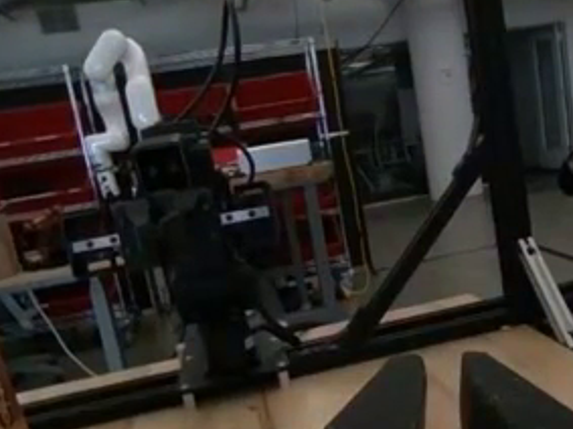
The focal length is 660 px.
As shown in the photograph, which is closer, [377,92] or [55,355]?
[55,355]

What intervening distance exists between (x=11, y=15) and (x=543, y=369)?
19.573ft

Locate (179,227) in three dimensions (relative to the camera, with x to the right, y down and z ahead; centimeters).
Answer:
(-8.8, 1.2, 57.5)

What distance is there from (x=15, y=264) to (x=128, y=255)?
258.8cm

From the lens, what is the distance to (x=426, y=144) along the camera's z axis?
236.17 inches

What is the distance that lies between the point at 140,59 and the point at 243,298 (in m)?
2.221

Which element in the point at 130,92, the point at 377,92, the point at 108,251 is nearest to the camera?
the point at 108,251

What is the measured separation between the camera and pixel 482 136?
0.767 metres

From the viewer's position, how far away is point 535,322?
0.775 meters

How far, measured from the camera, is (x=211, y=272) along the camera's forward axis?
73.5 centimetres

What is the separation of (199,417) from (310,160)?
2299 mm

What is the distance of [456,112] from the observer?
5940 millimetres

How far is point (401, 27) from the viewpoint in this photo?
19.603 feet

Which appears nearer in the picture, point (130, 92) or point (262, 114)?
point (130, 92)

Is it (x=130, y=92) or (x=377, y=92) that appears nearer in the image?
(x=130, y=92)

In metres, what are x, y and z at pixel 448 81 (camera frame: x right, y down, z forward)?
(1.481, -1.209, 5.946)

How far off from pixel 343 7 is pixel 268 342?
18.261ft

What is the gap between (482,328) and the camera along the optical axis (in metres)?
0.795

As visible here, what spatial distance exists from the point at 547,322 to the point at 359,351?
0.763 feet

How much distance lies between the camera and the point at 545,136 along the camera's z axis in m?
5.723

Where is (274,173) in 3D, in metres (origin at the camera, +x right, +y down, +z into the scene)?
(-0.041, -0.171, 2.839)

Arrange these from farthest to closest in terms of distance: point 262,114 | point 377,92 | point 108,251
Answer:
point 377,92, point 262,114, point 108,251

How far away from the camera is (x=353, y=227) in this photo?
497.5cm
